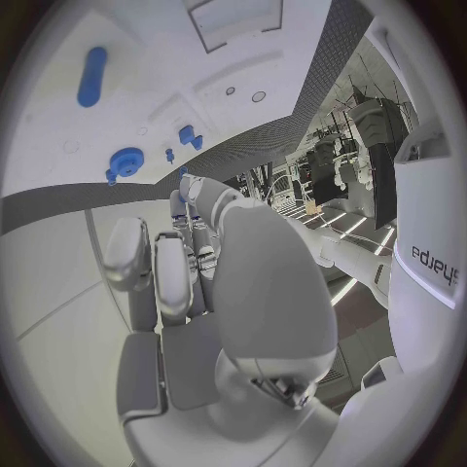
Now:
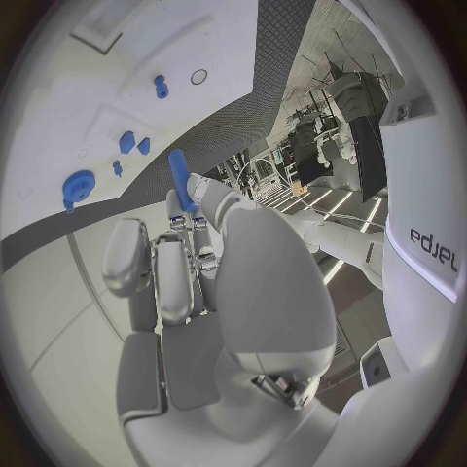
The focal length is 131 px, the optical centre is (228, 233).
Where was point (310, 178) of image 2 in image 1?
[325, 198]
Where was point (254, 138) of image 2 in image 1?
[280, 153]
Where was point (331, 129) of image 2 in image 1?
[350, 152]
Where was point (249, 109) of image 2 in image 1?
[284, 128]
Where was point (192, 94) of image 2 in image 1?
[247, 109]
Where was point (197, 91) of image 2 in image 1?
[253, 108]
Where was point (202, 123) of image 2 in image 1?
[245, 133]
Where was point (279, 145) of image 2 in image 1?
[297, 161]
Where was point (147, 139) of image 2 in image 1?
[200, 137]
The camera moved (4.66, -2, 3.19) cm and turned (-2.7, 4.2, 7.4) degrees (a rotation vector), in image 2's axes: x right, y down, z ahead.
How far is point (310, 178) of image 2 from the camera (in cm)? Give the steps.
Same point in image 1: (325, 198)
Lens distortion: too large to triangulate
Depth ≈ 234.9 cm
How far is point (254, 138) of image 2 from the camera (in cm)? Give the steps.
Same point in image 1: (280, 153)
Lens distortion: too large to triangulate
Depth ≈ 45.0 cm
